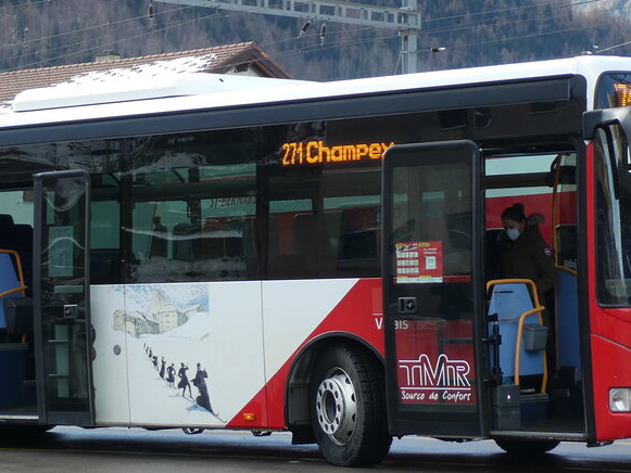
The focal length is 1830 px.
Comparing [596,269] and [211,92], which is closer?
[596,269]

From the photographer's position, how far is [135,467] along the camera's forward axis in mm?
14947

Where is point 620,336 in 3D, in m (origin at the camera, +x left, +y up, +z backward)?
(-2.05, -0.67, -12.52)

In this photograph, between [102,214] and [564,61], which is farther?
[102,214]

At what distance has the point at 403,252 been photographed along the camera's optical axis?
13.5 meters

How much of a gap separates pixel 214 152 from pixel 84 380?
2332mm

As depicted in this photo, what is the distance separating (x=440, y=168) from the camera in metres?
13.4

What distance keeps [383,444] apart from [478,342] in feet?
4.51

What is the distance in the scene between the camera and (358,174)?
45.7ft

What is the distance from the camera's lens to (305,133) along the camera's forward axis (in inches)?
564

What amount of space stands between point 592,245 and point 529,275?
2.22 ft

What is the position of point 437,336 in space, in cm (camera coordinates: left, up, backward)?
(-87, -72, -1326)

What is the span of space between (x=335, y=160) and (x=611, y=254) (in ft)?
8.22

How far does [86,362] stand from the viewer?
15511 millimetres

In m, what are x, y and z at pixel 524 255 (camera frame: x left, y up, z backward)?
(-1.48, -0.13, -13.15)

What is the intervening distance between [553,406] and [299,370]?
2.21 m

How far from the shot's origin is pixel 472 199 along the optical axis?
43.3ft

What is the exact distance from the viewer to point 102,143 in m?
15.6

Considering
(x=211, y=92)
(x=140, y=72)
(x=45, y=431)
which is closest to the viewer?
(x=211, y=92)

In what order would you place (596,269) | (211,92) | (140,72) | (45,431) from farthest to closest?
(140,72)
(45,431)
(211,92)
(596,269)

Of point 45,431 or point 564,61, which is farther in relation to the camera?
point 45,431

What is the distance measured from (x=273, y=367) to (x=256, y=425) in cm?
50

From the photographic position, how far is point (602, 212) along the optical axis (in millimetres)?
12590
